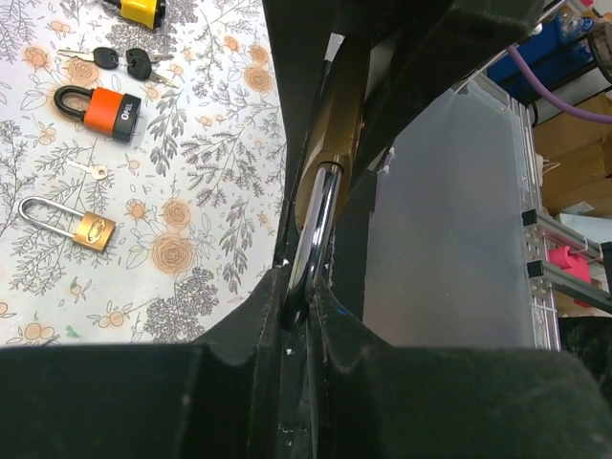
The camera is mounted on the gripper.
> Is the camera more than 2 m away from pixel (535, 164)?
nope
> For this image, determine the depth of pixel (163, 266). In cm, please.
roughly 36.2 cm
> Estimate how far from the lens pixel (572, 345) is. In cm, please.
roughly 86.9 cm
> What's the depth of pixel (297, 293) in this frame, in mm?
roughly 118 mm
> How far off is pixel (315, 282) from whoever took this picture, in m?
roughly 0.120 m
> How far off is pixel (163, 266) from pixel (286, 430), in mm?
roughly 207 mm
